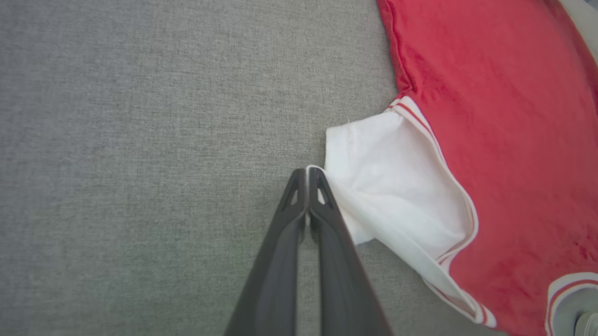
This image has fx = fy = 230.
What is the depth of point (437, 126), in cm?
16.0
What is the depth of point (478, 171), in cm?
16.5
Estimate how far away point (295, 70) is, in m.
0.143
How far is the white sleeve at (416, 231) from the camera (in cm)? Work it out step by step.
Actual span ≈ 13.0 cm
Edge pixels: (365, 118), (451, 306)
Span in pixels = sqrt((451 - 365)^2 + (306 - 118)^2) = 207 px
Depth = focal length * actual span / span in pixels = 230 * 13.0 / 207 = 14.4 cm
